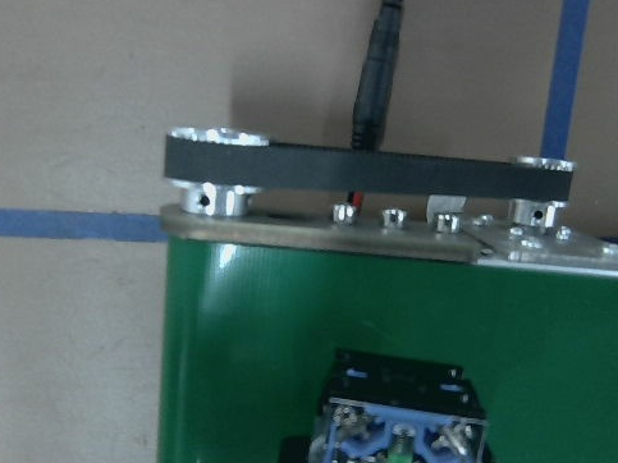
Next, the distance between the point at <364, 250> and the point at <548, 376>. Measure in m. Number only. 0.068
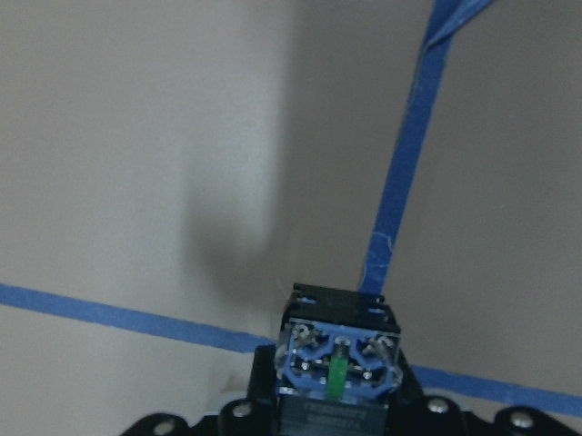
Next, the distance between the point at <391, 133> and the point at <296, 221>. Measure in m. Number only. 0.050
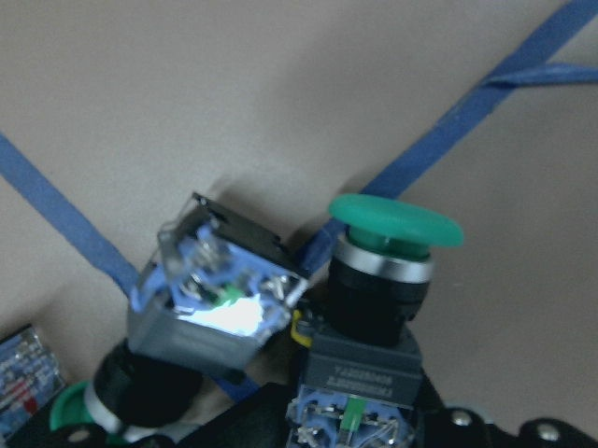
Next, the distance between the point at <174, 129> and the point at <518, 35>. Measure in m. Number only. 0.113
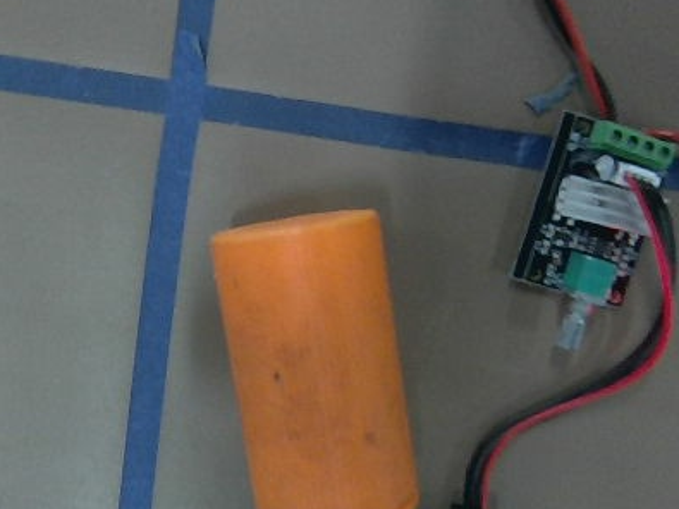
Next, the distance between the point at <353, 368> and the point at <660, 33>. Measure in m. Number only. 0.131
